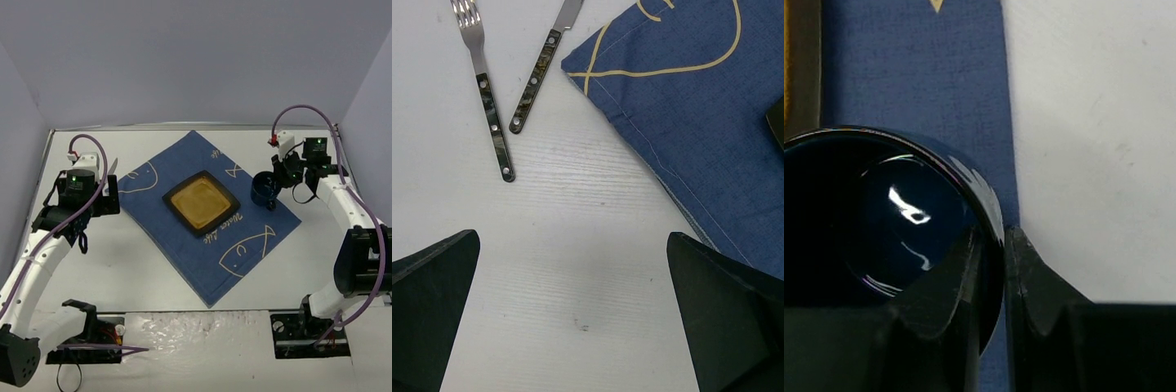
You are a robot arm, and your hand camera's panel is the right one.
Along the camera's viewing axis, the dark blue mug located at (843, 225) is 0.192 metres out.
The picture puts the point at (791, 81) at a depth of 0.267 metres.
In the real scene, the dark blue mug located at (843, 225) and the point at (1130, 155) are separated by 0.194 metres, point to point.
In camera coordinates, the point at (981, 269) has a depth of 0.125 metres.
